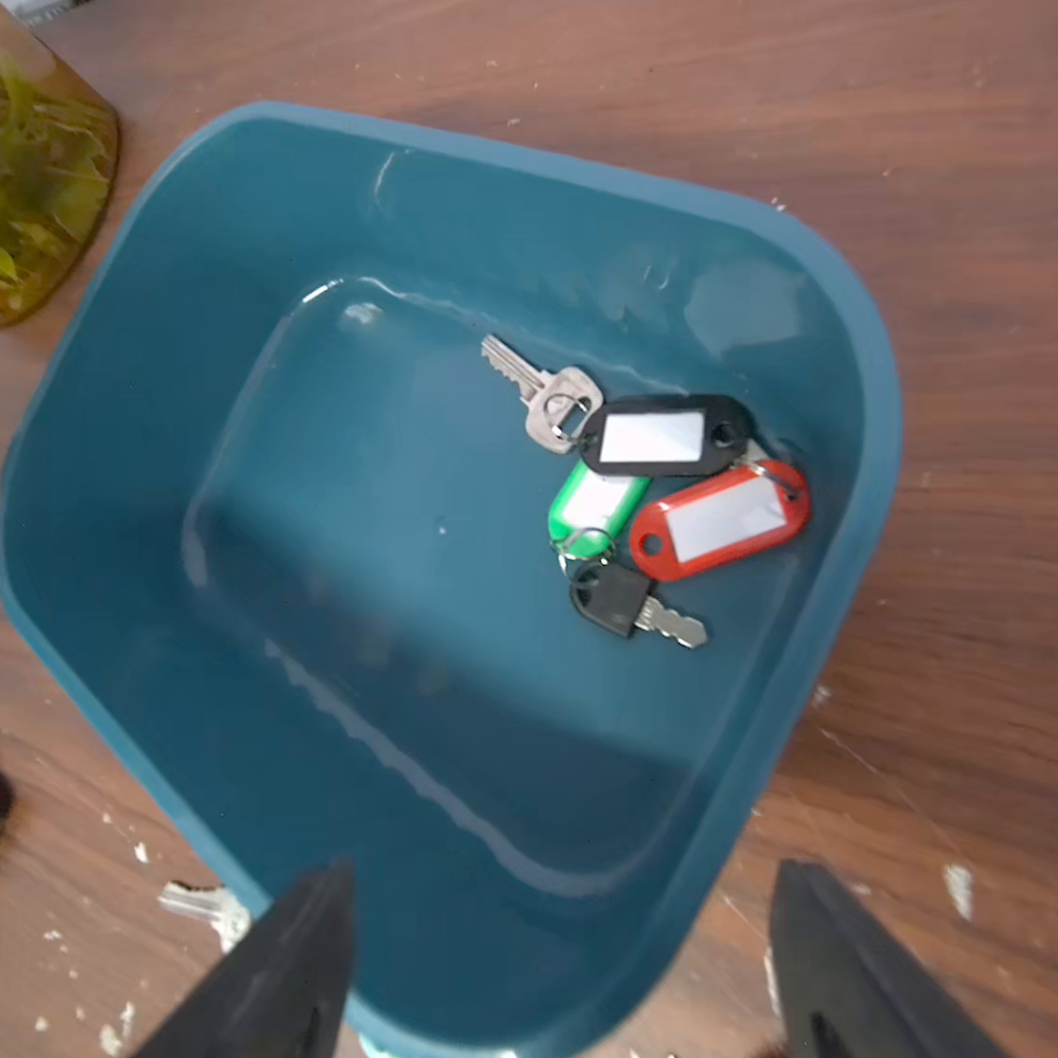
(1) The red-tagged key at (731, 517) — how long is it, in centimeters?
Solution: about 4.9cm
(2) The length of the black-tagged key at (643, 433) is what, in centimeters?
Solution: about 5.0cm
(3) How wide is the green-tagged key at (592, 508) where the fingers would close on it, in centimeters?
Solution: about 2.1cm
